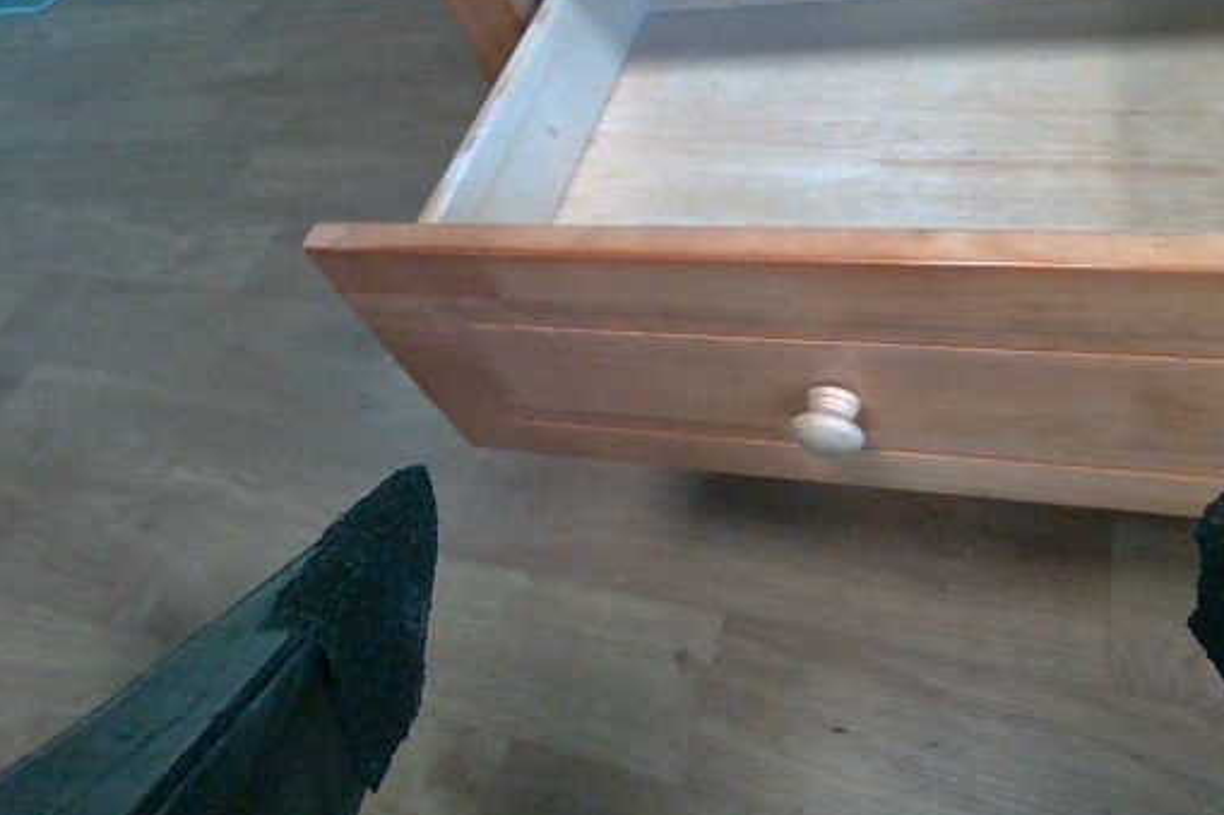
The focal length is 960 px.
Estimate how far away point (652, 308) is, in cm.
31.9
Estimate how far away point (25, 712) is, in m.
0.742
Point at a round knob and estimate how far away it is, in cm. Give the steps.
Position in the image: (830, 431)
Edge pixels: (828, 385), (828, 455)
Apparent size = 455 - 385 = 70 px
True size ≈ 2.4 cm
Depth = focal length × true size / apparent size = 960 × 2.4 / 70 = 32.9 cm
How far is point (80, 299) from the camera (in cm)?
106.3
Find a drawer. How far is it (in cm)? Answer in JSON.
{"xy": [1028, 176], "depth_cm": 42.3}
